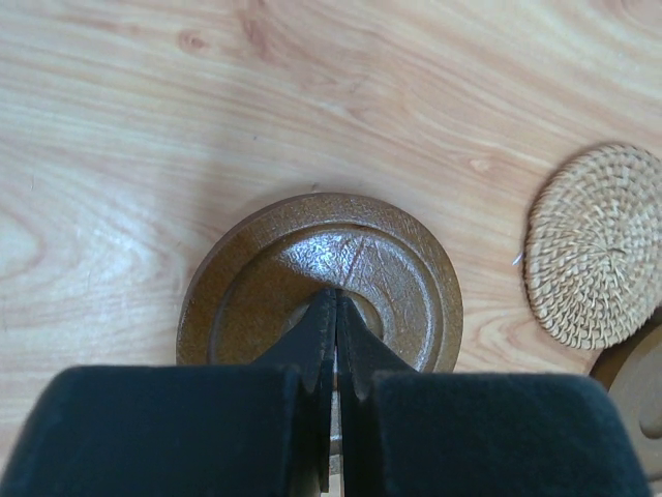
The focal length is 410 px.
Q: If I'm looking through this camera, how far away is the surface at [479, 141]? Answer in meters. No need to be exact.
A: 0.16 m.
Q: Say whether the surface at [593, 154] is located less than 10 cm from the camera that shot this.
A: No.
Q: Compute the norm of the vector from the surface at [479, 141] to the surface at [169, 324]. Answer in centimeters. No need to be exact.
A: 14 cm.
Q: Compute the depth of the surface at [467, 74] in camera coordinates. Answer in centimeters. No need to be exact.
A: 16 cm.
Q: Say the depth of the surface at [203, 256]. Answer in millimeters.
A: 138 mm.
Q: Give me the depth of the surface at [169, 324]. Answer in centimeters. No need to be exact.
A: 14 cm.
